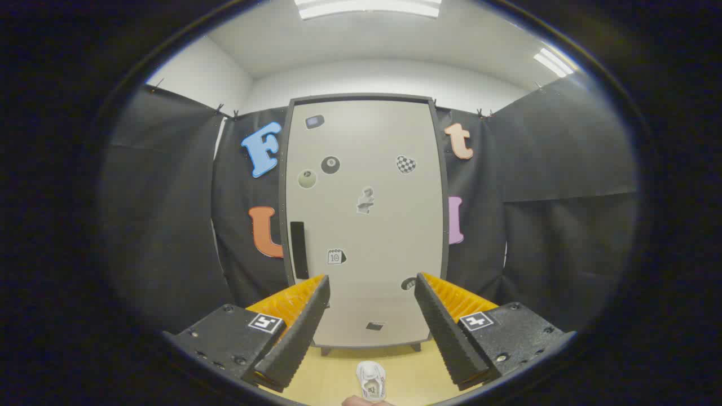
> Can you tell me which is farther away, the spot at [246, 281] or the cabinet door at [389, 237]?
spot at [246, 281]
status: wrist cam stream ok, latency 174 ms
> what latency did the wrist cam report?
The wrist cam reported a latency of 174 ms.
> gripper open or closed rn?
open
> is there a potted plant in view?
No, none visible.
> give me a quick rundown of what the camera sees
A fisheye view looks at a pale upright panel with a dark frame, a black strip on its left side and several stickers or magnets on it. Black fabric hangs on both sides with large colourful letters attached, and ceiling lights are visible above. Two gripper jaws with yellow parts reach in from the bottom.
